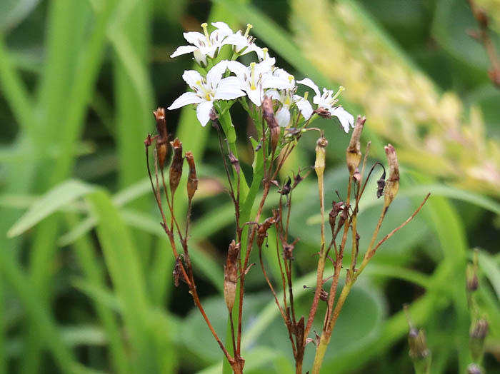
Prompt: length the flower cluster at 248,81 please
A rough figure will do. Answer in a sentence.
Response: It's about 4 cm long.

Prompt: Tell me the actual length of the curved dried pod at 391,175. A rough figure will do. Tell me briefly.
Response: About 1 cm.

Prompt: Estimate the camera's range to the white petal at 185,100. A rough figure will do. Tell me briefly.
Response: Looks like 17 cm.

